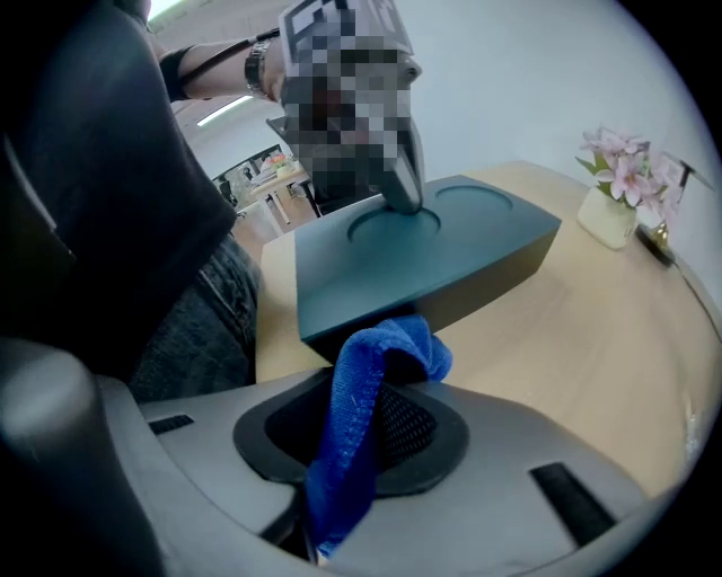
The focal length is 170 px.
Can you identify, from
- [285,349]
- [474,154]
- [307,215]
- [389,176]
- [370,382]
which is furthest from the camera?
[307,215]

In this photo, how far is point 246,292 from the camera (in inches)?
7.74

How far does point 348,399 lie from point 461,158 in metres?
1.142

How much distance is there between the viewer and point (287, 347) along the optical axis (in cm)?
16.4

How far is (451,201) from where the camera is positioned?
0.147 m

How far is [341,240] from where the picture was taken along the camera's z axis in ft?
0.470

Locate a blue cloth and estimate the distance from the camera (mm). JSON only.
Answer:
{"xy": [379, 361], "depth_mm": 88}

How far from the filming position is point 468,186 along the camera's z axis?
0.536ft

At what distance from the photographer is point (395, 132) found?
10.0cm

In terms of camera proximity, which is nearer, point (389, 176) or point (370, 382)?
point (370, 382)

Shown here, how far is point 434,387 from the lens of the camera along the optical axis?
0.243 ft

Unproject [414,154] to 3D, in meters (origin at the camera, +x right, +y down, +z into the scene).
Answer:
(0.050, -0.118, 0.123)

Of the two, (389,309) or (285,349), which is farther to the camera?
(285,349)

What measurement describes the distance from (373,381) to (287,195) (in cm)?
406.3

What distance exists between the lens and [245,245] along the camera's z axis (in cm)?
237.3

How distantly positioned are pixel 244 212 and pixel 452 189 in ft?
15.998

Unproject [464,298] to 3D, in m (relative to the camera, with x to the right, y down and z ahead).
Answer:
(0.073, 0.007, 0.106)

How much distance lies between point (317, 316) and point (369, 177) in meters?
0.109
